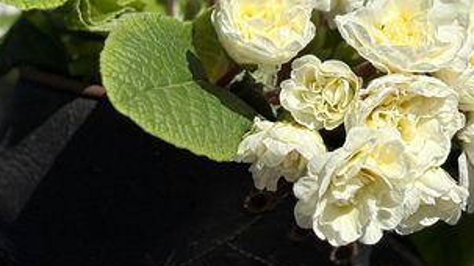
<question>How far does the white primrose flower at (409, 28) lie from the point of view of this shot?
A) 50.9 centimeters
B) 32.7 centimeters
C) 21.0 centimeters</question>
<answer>A</answer>
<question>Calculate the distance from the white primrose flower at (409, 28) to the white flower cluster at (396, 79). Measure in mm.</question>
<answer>16 millimeters</answer>
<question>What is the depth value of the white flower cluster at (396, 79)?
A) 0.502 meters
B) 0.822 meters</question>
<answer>A</answer>
